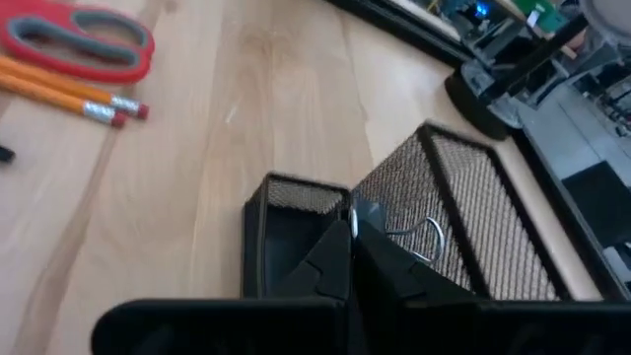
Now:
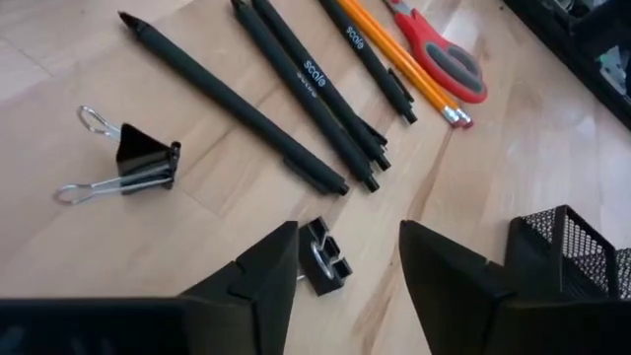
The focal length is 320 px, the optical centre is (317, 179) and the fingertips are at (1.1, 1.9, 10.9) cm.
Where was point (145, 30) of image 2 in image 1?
out of view
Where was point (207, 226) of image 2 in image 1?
out of view
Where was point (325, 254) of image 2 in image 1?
out of view
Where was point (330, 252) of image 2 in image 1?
out of view
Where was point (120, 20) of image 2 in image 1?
out of view
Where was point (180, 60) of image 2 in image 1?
out of view
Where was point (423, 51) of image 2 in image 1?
[7, 36]
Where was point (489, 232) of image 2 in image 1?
[214, 233]
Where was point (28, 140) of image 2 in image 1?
out of view
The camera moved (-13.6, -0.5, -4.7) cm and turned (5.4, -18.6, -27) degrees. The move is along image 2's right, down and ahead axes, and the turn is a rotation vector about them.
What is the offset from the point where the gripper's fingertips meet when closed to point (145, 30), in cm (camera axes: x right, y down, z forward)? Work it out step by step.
In image 1: out of view, so can't triangulate
Estimated depth ≈ 15.1 cm
Right of the camera = (x − centre x) × depth / focal length = (145 − 317) × 15.1 / 320 = -8.1 cm
Down from the camera = (y − centre y) × depth / focal length = (30 − 179) × 15.1 / 320 = -7.0 cm
From the fingertips = (right, down, depth) − fingertips = (-8.1, -7.0, 15.1) − (1.1, 1.9, 10.9) = (-9.2, -8.9, 4.2) cm
Is that point where the fingertips would close? no
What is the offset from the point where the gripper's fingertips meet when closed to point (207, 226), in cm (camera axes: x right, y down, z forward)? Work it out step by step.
In image 1: out of view, so can't triangulate
Estimated depth ≈ 13.8 cm
Right of the camera = (x − centre x) × depth / focal length = (207 − 317) × 13.8 / 320 = -4.7 cm
Down from the camera = (y − centre y) × depth / focal length = (226 − 179) × 13.8 / 320 = 2.0 cm
From the fingertips = (right, down, depth) − fingertips = (-4.7, 2.0, 13.8) − (1.1, 1.9, 10.9) = (-5.8, 0.1, 2.9) cm
Is that point where the fingertips would close? no
